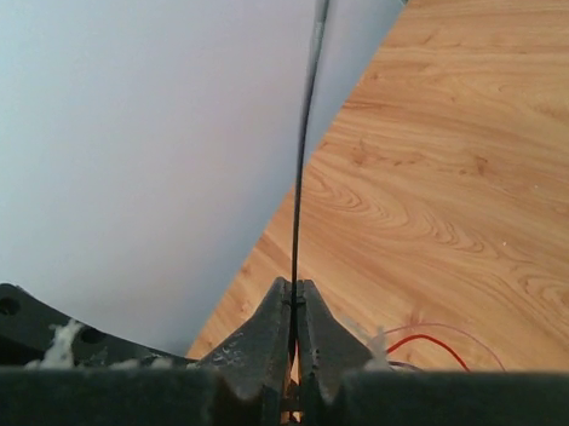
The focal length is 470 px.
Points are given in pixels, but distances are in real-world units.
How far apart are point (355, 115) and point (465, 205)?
263 mm

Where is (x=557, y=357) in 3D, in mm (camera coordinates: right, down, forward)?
(211, 112, 352)

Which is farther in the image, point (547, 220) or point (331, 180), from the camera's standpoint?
point (331, 180)

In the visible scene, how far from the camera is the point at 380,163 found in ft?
1.98

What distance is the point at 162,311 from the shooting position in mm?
742

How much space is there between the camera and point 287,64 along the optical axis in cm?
71.3

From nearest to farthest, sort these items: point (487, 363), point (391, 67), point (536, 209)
point (487, 363) < point (536, 209) < point (391, 67)

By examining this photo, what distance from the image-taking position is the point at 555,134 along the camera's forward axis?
1.446ft

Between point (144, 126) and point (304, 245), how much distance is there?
10.64 inches

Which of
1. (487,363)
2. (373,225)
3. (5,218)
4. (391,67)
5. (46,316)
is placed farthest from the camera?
(391,67)

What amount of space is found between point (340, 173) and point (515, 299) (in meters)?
0.31

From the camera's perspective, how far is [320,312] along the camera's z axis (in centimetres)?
11.2

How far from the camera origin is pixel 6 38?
0.55 meters

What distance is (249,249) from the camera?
77.8 cm

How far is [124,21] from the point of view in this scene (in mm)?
600

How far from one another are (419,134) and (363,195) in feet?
0.33

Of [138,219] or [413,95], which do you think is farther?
[138,219]

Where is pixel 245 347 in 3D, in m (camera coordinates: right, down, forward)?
(-0.008, 0.026, 0.090)

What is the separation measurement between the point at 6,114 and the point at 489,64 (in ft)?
1.89

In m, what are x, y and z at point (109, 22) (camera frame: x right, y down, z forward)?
(-0.216, -0.236, 0.593)

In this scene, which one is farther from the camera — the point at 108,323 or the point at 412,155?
the point at 108,323

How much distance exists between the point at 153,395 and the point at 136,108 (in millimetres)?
650

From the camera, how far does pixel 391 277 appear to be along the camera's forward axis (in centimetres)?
50.6
